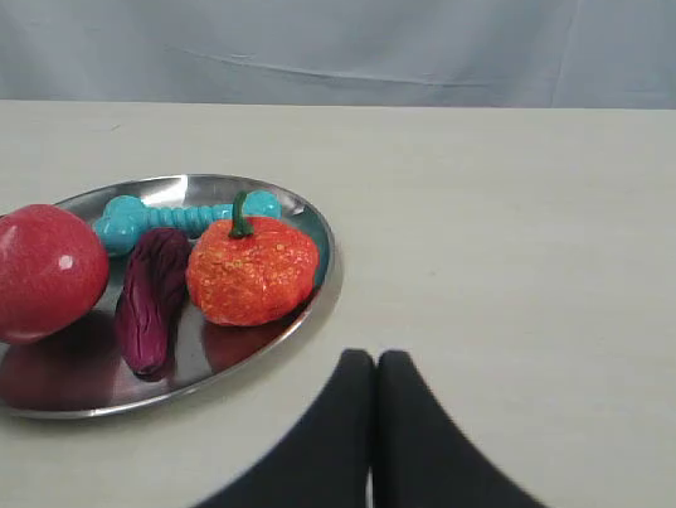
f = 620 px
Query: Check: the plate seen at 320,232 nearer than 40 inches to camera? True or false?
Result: true
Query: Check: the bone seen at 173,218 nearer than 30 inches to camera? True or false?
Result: true
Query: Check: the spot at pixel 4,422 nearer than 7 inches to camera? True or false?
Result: false
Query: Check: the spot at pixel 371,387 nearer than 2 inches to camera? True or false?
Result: false
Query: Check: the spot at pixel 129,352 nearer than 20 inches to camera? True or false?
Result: true
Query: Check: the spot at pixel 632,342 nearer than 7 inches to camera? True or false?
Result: false
